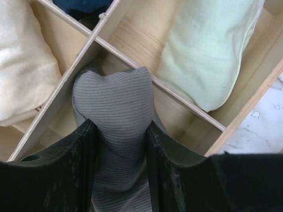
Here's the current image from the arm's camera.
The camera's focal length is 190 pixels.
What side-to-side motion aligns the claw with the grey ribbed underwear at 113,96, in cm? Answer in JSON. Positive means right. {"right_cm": -0.4}
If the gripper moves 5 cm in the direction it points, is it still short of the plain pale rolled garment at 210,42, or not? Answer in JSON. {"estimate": false}
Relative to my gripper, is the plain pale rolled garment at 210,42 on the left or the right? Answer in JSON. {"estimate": "right"}
